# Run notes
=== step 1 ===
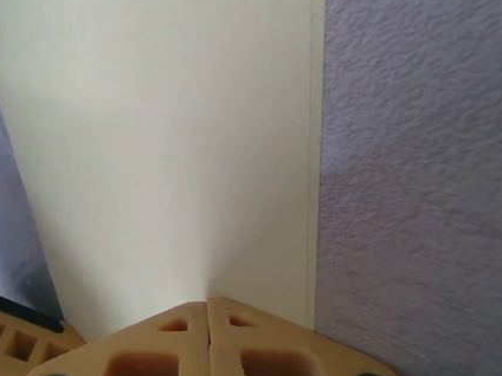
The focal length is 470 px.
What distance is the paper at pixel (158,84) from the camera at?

7.4 centimetres

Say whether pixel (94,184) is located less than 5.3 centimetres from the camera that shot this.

no

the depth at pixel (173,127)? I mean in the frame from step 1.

7.7 centimetres

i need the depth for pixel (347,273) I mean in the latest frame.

6.5 centimetres

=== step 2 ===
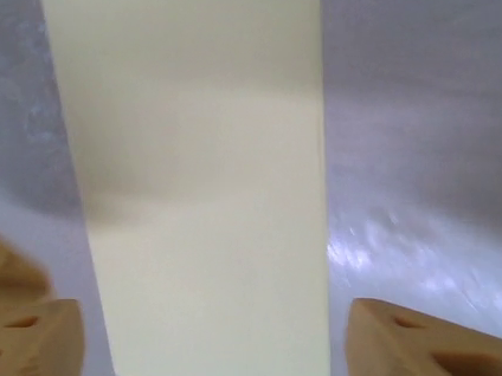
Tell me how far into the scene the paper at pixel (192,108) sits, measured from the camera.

13.9 centimetres

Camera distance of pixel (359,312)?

9.2 centimetres

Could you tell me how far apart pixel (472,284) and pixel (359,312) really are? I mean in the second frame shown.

4.0 centimetres

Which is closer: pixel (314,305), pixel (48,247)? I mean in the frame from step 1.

pixel (314,305)

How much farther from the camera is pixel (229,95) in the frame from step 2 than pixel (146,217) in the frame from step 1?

3.6 centimetres

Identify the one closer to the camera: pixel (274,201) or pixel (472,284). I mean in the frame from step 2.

pixel (472,284)

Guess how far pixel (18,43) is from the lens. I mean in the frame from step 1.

10.1 centimetres

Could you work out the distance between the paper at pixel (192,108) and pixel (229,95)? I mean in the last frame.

1.4 centimetres

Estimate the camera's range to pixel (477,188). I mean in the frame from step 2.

10.8 centimetres

